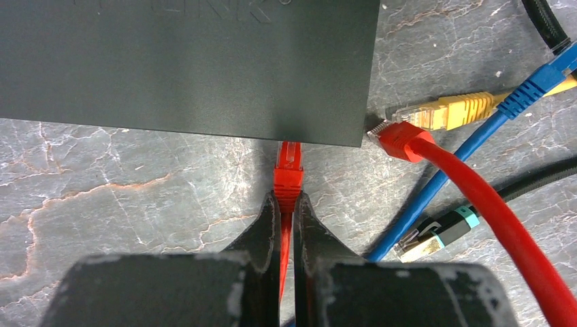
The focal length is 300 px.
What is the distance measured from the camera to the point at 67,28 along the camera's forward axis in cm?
11.1

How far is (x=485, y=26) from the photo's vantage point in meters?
0.134

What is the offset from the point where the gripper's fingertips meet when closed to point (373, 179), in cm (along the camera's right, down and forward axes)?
(4.3, -1.1, 0.1)

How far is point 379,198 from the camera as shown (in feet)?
0.499

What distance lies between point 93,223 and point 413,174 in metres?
0.170

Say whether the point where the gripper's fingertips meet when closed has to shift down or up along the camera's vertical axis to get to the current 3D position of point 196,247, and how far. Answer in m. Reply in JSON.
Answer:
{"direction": "down", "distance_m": 0.026}

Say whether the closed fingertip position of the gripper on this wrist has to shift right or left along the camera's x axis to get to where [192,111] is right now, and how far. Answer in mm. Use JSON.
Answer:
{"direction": "left", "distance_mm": 39}

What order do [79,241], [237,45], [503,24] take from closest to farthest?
1. [237,45]
2. [503,24]
3. [79,241]

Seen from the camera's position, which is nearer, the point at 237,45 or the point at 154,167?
the point at 237,45

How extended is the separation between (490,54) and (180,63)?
138 millimetres

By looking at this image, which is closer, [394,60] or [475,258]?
[394,60]

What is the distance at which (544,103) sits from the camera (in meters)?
0.142

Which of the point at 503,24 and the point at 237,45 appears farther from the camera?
the point at 503,24

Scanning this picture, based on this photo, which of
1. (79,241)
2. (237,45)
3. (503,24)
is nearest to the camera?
(237,45)

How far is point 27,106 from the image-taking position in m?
0.118

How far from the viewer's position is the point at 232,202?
0.153 meters

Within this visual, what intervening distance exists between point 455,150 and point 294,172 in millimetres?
84

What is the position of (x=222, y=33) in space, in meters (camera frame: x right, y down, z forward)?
(-0.027, -0.050, 0.112)

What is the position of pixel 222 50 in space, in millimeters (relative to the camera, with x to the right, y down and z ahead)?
(-27, -44, 113)

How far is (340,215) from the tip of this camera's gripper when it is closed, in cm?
2.8

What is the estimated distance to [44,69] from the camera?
114 millimetres

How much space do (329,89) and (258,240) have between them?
6.5 centimetres

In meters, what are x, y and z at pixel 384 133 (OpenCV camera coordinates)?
(0.040, -0.014, 0.131)

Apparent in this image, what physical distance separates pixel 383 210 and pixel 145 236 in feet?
0.417

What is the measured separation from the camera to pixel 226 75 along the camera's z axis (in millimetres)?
115

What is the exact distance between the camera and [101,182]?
0.151 meters

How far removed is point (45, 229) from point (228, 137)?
11.2cm
